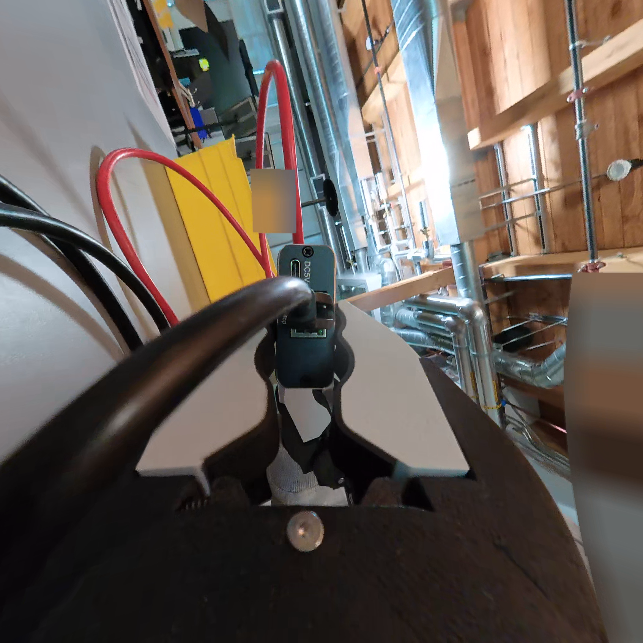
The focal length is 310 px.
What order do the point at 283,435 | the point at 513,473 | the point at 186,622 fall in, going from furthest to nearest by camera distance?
the point at 283,435, the point at 513,473, the point at 186,622

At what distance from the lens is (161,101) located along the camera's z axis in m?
2.907

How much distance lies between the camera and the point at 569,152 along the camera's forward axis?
250.2 centimetres

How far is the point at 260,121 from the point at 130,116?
0.638 ft

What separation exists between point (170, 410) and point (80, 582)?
0.091 feet

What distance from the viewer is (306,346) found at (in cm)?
11.0

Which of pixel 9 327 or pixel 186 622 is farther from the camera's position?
pixel 9 327

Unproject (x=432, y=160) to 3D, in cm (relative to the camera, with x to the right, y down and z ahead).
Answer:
(96.9, -141.0, 271.8)

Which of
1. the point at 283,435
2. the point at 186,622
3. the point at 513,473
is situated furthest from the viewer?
the point at 283,435

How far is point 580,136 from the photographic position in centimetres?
184.7

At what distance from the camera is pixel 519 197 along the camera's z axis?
2.927 meters

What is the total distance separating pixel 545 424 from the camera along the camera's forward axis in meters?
3.107

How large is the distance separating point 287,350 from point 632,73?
3.171 meters

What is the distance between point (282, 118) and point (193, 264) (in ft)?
0.992

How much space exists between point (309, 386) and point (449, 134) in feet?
10.151

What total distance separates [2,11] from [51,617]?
0.215 m

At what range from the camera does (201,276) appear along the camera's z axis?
425 mm

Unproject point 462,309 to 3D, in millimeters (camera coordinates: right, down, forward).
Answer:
(1219, -111, 2714)

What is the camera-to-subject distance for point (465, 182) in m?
2.663

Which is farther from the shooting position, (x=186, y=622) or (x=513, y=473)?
(x=513, y=473)

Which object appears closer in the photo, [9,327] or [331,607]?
[331,607]

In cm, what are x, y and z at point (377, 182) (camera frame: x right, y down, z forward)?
(84.0, -211.1, 467.9)

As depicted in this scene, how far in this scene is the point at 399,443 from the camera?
0.068 metres
